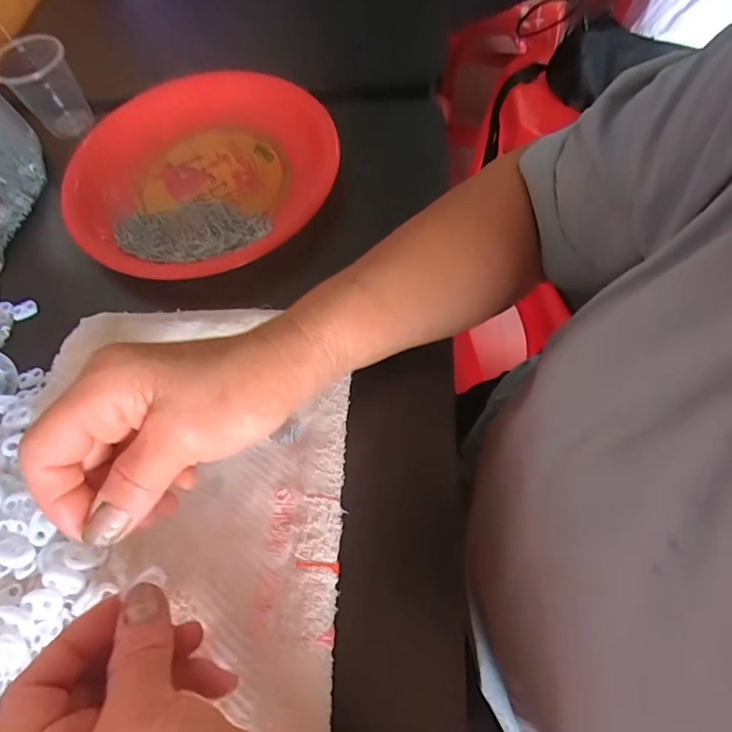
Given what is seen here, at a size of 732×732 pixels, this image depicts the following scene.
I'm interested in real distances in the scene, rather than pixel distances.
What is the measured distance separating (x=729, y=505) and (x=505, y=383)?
0.289 meters

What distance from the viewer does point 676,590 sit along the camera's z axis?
0.606 feet

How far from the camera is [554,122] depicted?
92.5 centimetres

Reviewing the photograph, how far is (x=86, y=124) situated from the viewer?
1.530 ft

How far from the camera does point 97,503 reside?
20.1 cm

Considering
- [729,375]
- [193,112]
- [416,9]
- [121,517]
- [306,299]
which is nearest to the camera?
[729,375]

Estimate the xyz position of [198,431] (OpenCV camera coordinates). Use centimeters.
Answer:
(-6.7, 2.6, 19.1)

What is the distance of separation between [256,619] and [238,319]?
195 millimetres

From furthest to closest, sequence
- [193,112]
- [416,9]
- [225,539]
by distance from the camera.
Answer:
[416,9]
[193,112]
[225,539]

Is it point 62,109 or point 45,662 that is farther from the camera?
point 62,109

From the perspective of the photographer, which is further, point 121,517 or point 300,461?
point 300,461

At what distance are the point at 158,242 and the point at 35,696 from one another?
30.4 centimetres

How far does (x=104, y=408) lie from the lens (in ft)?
0.611

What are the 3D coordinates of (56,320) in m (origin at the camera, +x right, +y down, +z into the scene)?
(-0.322, -0.048, 0.493)

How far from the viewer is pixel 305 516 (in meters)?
0.276

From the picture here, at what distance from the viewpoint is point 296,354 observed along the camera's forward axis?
0.221m

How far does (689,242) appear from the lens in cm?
21.5

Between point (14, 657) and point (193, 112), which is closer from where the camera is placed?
point (14, 657)

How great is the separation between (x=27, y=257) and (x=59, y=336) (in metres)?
0.086

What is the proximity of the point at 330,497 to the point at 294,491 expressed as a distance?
0.073 ft

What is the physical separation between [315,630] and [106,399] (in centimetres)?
16.0

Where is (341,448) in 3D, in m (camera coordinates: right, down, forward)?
(-0.015, 0.052, 0.298)

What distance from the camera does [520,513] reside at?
28.9 cm
